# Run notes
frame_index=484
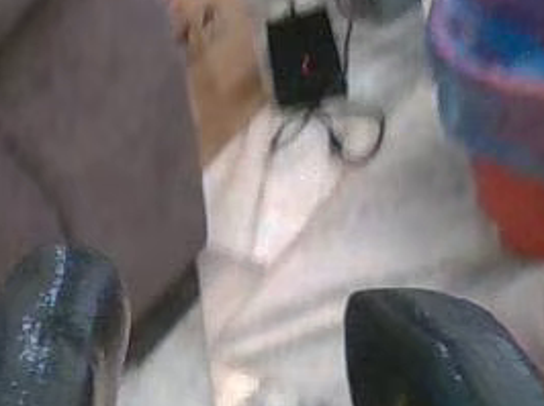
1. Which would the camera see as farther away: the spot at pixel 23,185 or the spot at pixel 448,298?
the spot at pixel 23,185
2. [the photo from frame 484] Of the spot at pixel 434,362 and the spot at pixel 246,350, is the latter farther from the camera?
yes
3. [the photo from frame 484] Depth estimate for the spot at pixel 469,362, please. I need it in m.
~0.075 metres
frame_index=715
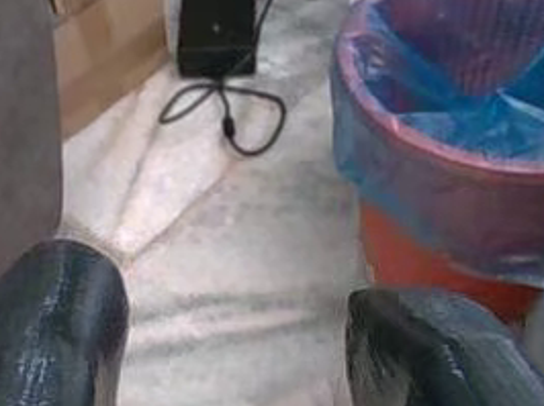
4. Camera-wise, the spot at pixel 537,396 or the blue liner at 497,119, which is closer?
the spot at pixel 537,396
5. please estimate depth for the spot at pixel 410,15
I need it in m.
~0.750 metres
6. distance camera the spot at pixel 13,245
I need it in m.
~0.743 metres
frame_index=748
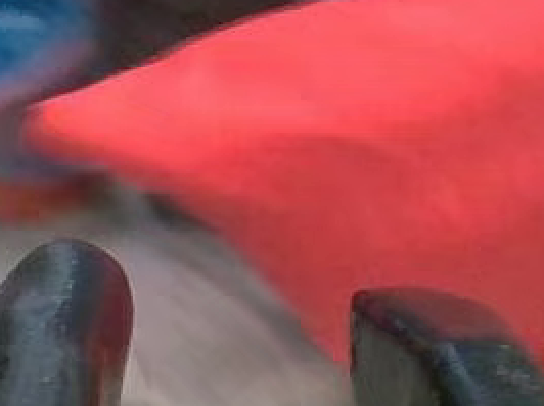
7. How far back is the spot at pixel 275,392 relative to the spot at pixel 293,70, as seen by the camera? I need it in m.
~0.475 metres
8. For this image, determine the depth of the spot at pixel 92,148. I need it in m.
~0.329 metres
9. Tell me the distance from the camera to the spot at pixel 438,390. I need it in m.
~0.073 metres
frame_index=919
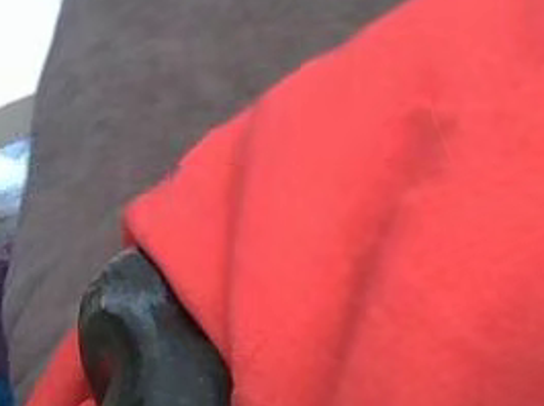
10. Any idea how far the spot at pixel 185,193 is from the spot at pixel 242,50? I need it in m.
~0.306 metres
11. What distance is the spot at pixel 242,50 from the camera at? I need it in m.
~0.386 metres
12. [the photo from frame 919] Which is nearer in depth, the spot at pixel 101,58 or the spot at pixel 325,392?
the spot at pixel 325,392
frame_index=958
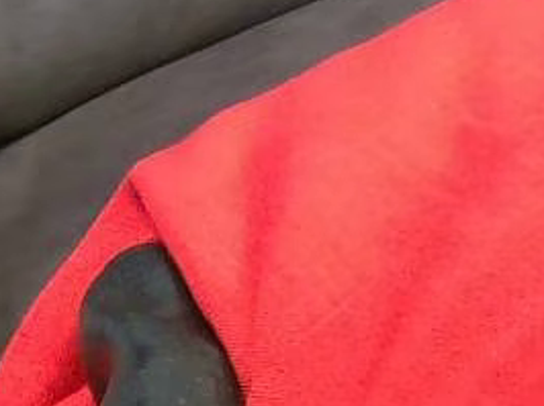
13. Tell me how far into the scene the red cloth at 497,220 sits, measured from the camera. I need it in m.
~0.066 metres
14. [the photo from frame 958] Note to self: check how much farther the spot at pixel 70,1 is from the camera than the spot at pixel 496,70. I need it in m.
~0.580 metres
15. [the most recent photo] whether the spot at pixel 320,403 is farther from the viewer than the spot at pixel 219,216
no
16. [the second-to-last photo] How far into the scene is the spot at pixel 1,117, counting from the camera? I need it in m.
~0.771 metres
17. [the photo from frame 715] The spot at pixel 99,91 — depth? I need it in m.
~0.992 metres
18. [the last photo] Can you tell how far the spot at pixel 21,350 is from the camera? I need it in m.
~0.104 metres
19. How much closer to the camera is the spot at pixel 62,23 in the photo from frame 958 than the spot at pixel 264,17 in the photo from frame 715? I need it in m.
0.474 metres
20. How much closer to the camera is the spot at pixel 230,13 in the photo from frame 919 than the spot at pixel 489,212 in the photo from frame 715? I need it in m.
0.217 metres
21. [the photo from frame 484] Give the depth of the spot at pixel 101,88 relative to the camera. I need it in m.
~0.728 metres
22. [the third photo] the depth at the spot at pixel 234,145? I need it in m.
~0.304 metres
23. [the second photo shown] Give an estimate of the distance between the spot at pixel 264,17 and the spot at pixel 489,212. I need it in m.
~0.601 metres
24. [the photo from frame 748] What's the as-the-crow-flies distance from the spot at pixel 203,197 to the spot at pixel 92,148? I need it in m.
~0.050 metres
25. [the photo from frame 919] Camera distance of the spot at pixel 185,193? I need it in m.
~0.088 metres
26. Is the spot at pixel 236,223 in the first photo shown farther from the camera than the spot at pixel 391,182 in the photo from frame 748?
yes
